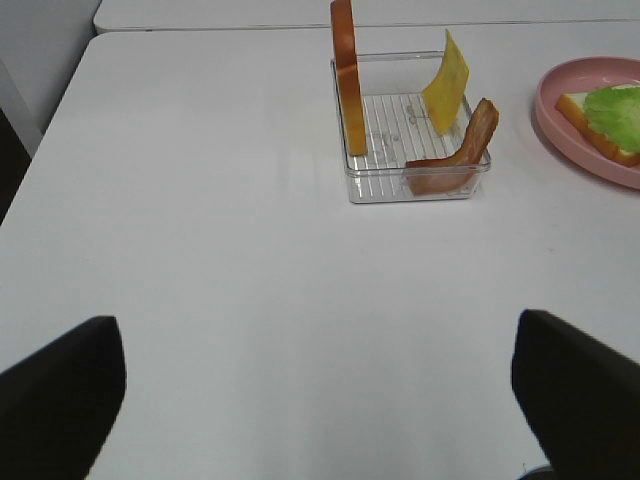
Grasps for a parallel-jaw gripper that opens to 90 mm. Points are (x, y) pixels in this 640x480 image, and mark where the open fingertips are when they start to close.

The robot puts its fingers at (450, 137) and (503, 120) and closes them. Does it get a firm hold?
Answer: Yes

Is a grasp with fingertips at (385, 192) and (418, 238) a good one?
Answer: No

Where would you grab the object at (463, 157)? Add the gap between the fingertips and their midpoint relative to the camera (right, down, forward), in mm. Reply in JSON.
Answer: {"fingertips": [[400, 159], [432, 199]], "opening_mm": 61, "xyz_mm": [96, -38, 484]}

